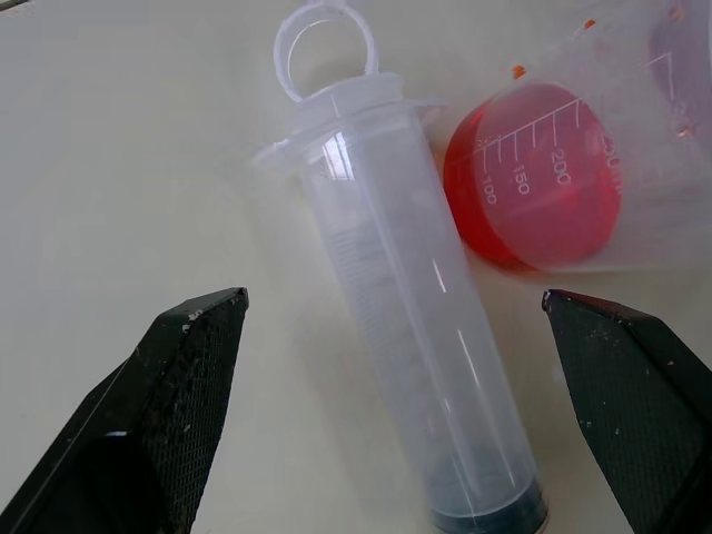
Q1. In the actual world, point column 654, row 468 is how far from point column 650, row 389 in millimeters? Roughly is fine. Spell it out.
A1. Twelve millimetres

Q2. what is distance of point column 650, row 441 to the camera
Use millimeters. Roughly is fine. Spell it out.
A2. Sixty-six millimetres

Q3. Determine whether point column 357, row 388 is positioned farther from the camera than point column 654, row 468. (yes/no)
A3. Yes

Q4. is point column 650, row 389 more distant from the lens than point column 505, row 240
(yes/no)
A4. No

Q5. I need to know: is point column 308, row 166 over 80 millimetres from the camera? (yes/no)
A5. Yes

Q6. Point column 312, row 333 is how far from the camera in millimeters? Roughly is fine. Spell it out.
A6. One hundred twenty-four millimetres

